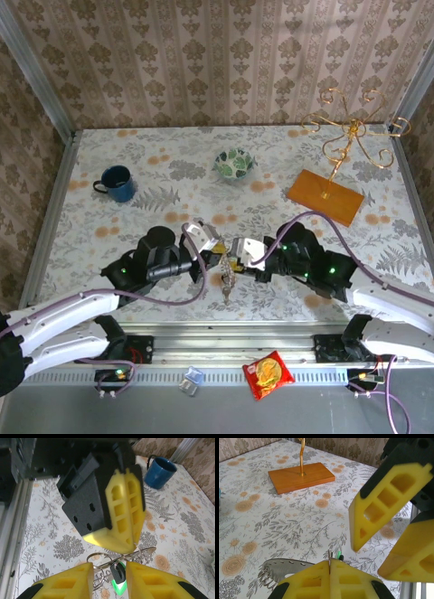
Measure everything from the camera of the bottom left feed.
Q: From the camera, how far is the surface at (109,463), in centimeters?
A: 8.4
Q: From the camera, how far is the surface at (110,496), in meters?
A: 0.083
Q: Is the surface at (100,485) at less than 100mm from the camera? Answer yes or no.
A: Yes
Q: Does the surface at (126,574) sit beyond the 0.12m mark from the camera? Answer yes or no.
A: No
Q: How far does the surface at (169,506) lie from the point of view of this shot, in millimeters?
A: 470
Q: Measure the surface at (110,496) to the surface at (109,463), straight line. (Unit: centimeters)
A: 2.2
